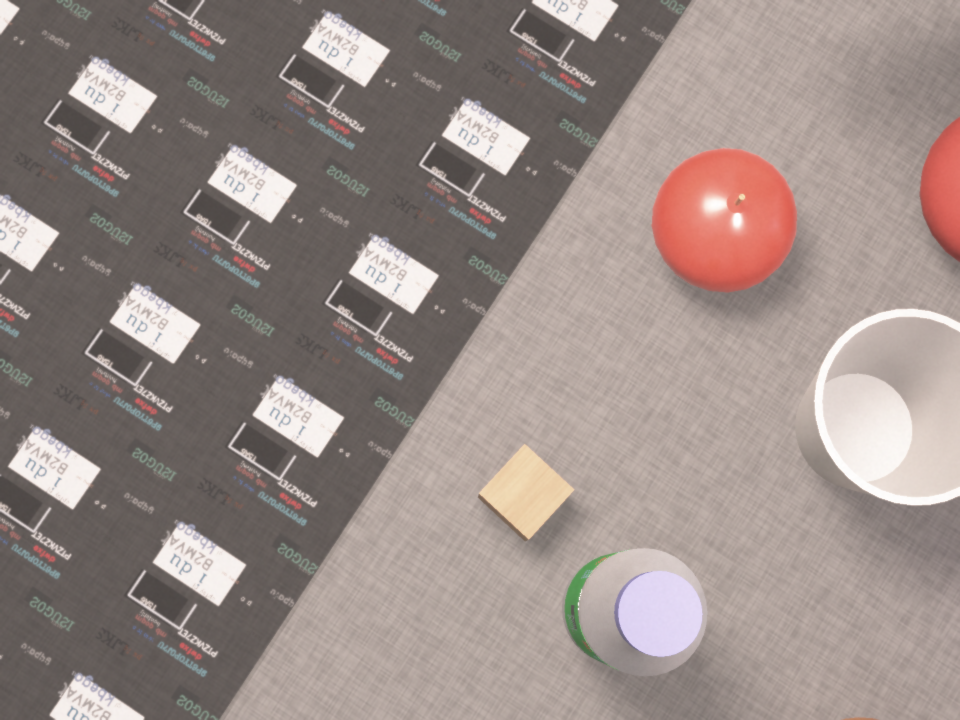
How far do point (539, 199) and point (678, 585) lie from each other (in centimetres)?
94.1

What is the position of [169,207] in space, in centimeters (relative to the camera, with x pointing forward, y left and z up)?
(141.5, 30.5, 15.0)

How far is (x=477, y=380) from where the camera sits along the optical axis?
2.170 feet

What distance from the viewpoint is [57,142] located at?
1422 millimetres

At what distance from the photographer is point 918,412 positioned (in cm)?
65.1

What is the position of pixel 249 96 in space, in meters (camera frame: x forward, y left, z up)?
(1.435, 0.229, 0.262)

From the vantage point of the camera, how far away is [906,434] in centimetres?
65.8

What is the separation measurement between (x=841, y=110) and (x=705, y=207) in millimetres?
115

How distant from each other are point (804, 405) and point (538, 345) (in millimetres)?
123

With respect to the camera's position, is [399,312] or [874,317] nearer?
[874,317]

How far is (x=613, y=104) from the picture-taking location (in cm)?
144.2

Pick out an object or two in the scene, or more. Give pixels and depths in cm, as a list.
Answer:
- cup (888, 409): 66.0 cm
- bottle (636, 611): 51.3 cm

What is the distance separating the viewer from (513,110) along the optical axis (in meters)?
1.439

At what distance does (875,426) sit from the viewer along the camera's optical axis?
0.658 m

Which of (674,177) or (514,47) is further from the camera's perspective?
(514,47)

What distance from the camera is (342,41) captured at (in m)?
1.446

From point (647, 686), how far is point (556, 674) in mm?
41

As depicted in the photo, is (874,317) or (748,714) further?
(748,714)
